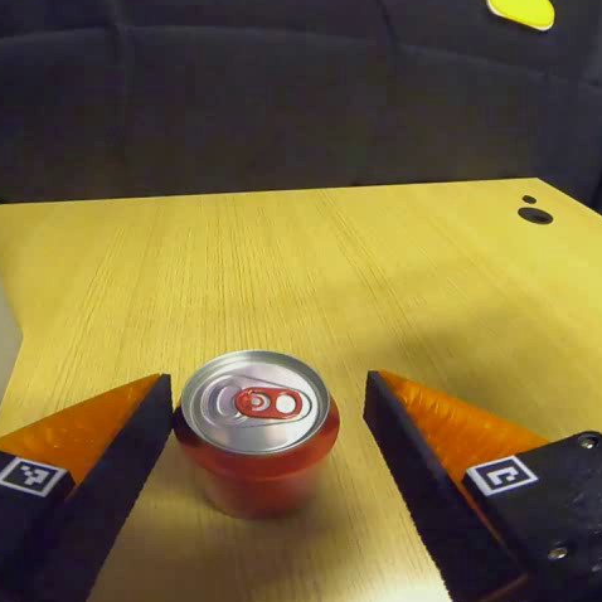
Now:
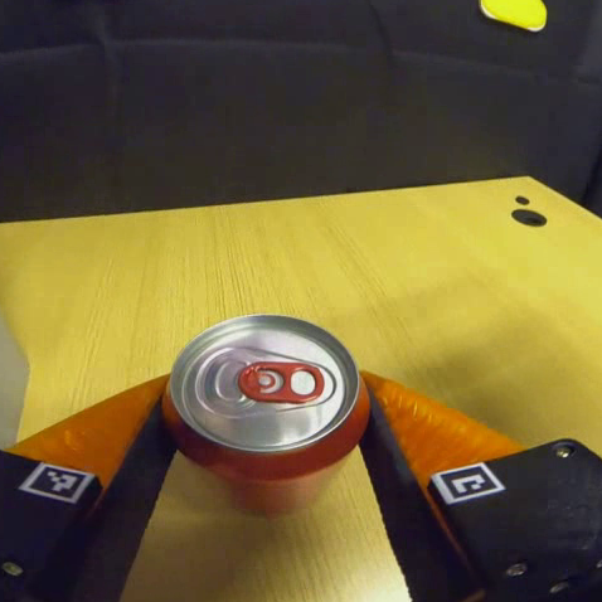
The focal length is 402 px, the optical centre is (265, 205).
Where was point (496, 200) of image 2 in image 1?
[503, 198]
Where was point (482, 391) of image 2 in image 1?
[483, 379]
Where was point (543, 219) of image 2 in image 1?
[550, 218]
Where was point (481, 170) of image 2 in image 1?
[488, 170]
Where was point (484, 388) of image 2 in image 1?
[485, 377]
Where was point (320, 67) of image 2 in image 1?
[328, 58]
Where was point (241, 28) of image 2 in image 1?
[252, 18]
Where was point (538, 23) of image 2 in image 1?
[546, 22]
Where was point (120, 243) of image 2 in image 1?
[124, 226]
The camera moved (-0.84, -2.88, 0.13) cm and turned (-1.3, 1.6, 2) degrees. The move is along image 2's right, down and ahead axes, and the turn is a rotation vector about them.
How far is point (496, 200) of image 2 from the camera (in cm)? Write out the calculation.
Same point in image 1: (503, 198)
Lens distortion: too large to triangulate
Depth ~ 56.1 cm
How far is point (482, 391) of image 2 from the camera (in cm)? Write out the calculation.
Same point in image 1: (483, 379)
Lens distortion: too large to triangulate
Depth ~ 25.9 cm
